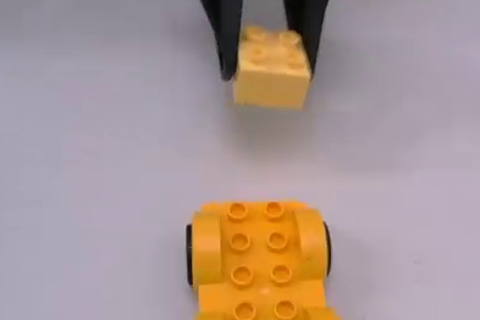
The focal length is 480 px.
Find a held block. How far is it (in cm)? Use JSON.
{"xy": [274, 81], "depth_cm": 21.0}
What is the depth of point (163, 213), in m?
0.24
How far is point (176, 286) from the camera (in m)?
0.22
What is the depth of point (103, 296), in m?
0.21
